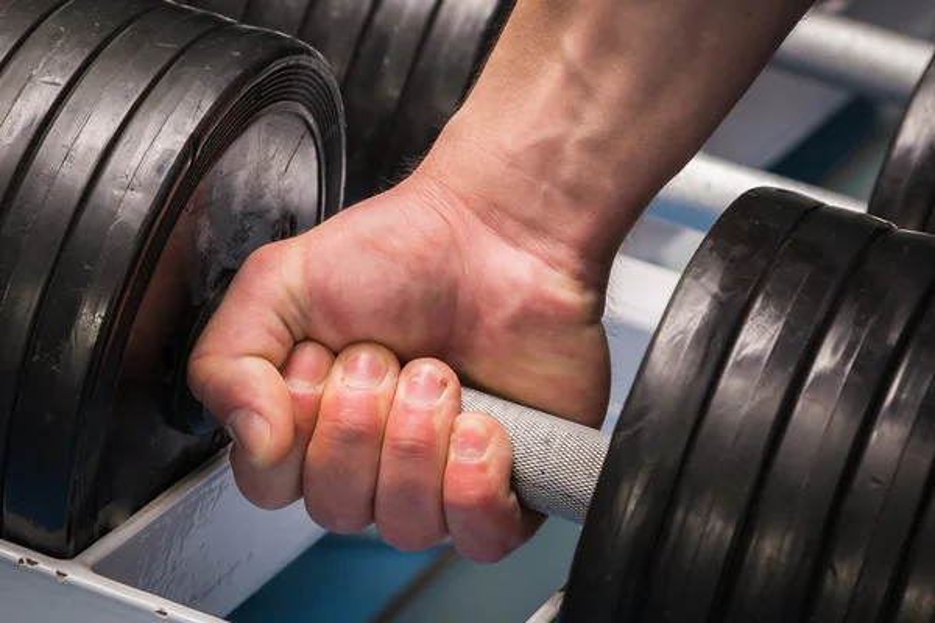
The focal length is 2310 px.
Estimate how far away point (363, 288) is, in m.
0.675
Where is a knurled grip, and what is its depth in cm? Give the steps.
Location: (547, 457)
Edge pixels: (469, 388), (589, 503)
Apparent size = sqrt((589 - 469)^2 + (503 - 388)^2) = 166 px
True size ≈ 4.6 cm
Depth = focal length * true size / apparent size = 2310 * 4.6 / 166 = 64.0 cm
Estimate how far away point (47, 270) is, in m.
0.634
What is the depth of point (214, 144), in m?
0.666
